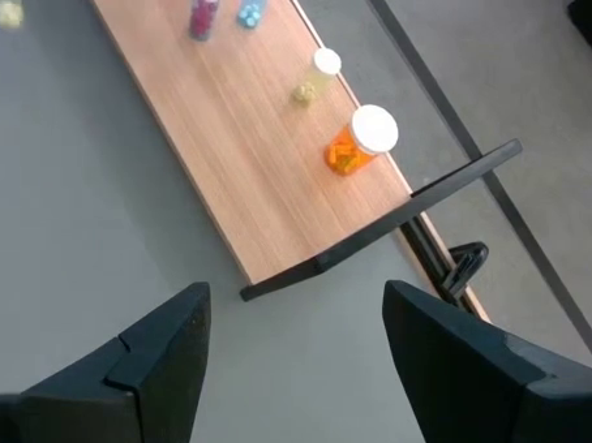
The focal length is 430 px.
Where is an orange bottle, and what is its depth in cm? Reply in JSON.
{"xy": [367, 137], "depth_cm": 36.6}
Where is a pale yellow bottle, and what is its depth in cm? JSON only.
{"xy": [326, 64], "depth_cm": 37.6}
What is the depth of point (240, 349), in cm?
39.6
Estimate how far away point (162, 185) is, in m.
0.411
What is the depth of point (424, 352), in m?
0.085
